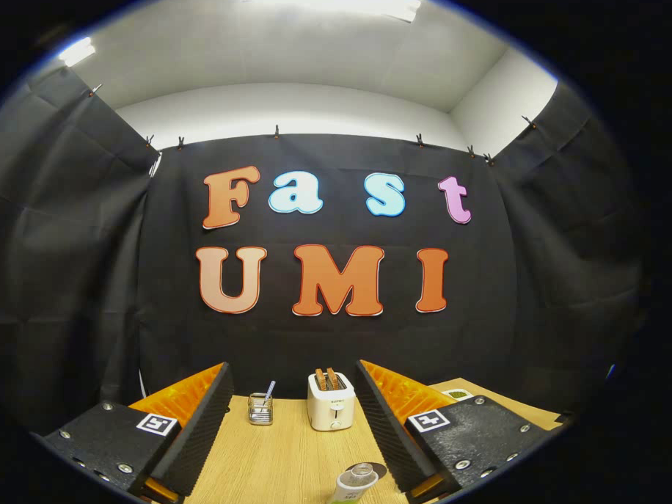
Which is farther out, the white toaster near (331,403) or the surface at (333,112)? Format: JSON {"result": "surface at (333,112)"}
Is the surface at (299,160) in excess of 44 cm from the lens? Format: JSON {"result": true}
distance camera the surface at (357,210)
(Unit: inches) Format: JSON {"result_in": 39}
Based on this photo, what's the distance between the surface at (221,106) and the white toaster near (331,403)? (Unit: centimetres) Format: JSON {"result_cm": 192}
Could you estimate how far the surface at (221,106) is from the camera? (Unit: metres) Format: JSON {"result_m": 1.24}
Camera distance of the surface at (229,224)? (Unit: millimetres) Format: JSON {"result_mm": 914}
